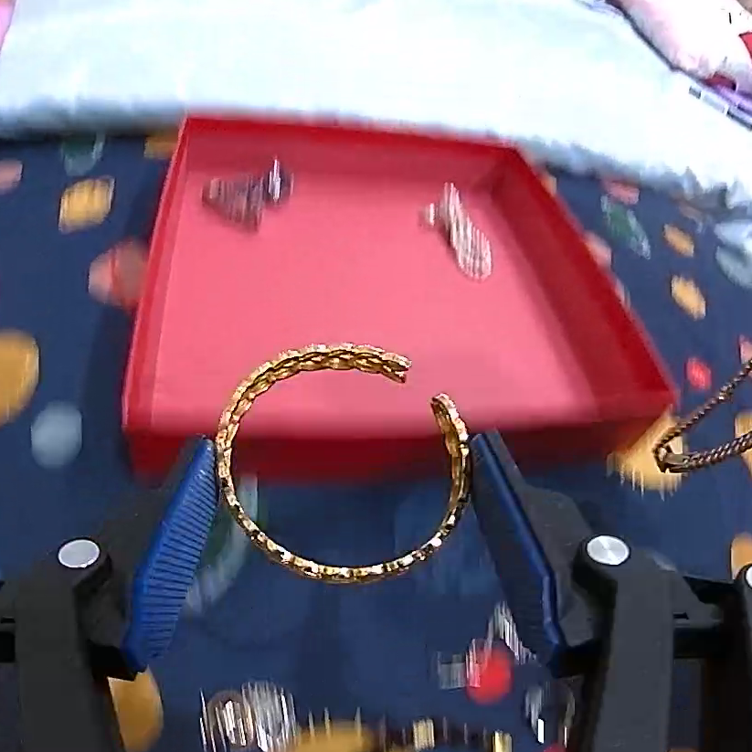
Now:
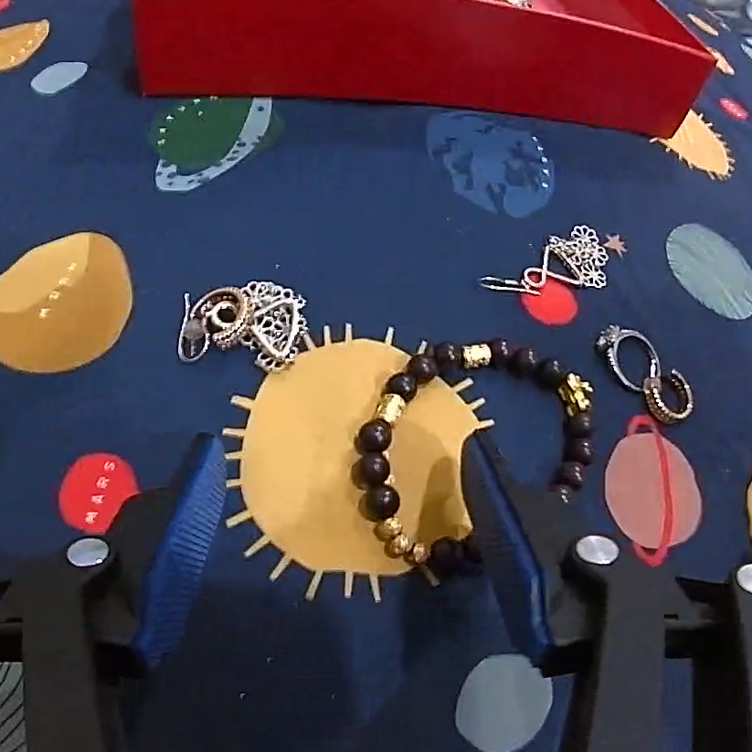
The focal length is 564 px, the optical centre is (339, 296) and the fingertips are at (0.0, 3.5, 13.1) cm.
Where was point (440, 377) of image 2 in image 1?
out of view
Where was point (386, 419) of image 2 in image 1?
out of view
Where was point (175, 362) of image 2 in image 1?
out of view
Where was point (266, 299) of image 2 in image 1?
[263, 696]
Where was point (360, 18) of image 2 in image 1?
[338, 446]
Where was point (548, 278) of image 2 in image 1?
[491, 652]
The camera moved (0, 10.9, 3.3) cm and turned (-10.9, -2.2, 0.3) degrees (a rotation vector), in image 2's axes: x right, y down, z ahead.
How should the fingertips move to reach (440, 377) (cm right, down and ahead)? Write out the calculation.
Match in image 1: out of view, so can't triangulate
Estimated depth ≈ 14.6 cm
Right of the camera = (x - centre x) × depth / focal length = (440 - 339) × 14.6 / 564 = 2.6 cm
Down from the camera = (y - centre y) × depth / focal length = (377 - 296) × 14.6 / 564 = 2.1 cm
Offset = (right, down, depth) - fingertips = (2.6, 2.1, 14.6) - (0.0, 3.5, 13.1) = (2.6, -1.4, 1.5) cm
Would the fingertips close on that exact spot? no
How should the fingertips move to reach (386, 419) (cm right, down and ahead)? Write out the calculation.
Match in image 1: out of view, so can't triangulate
Estimated depth ≈ 13.2 cm
Right of the camera = (x - centre x) × depth / focal length = (386 - 339) × 13.2 / 564 = 1.1 cm
Down from the camera = (y - centre y) × depth / focal length = (419 - 296) × 13.2 / 564 = 2.9 cm
Offset = (right, down, depth) - fingertips = (1.1, 2.9, 13.2) - (0.0, 3.5, 13.1) = (1.1, -0.6, 0.1) cm
Would the fingertips close on that exact spot? yes
